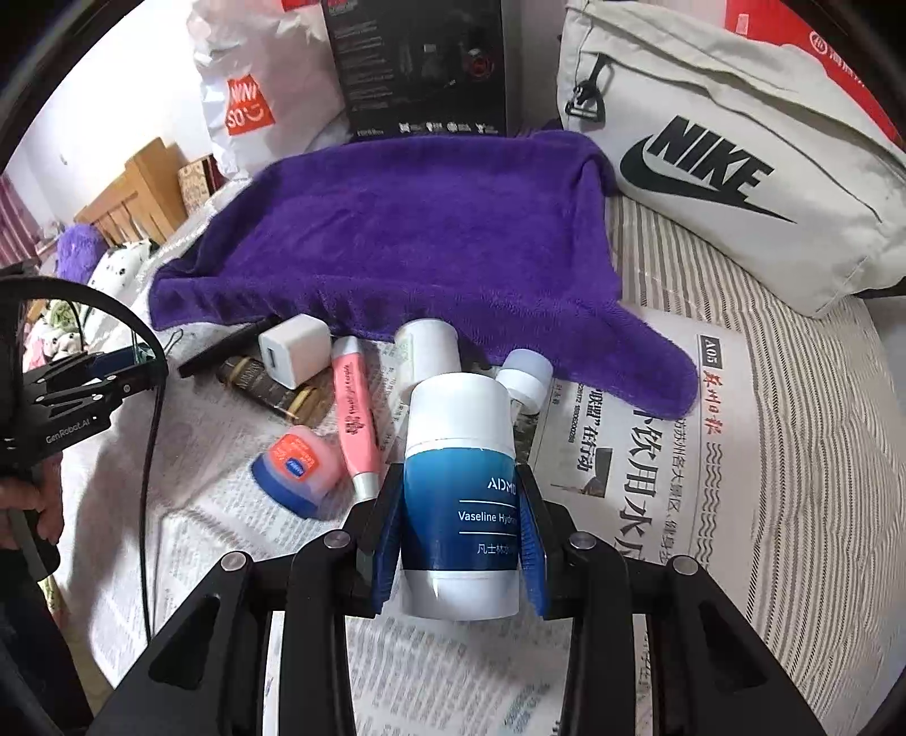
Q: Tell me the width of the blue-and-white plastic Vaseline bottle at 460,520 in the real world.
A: 3.1 cm.
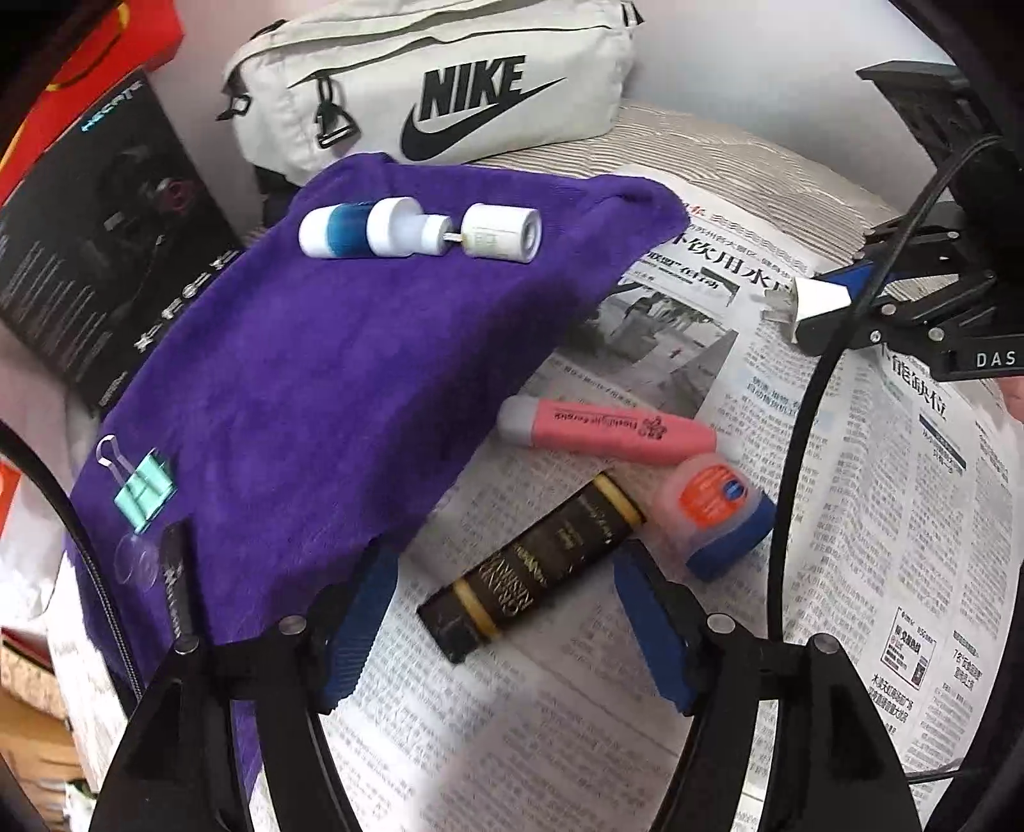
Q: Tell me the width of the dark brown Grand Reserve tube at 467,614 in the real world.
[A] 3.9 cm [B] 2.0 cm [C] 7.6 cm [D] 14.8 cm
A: B
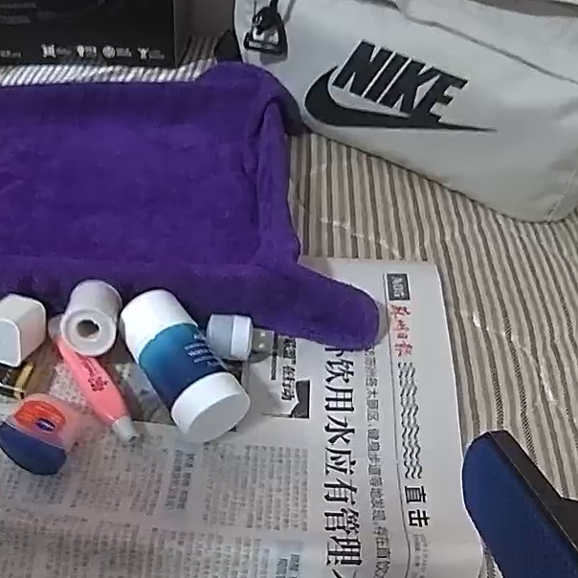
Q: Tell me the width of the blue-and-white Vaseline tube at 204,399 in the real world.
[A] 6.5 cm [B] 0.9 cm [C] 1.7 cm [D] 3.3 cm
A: D
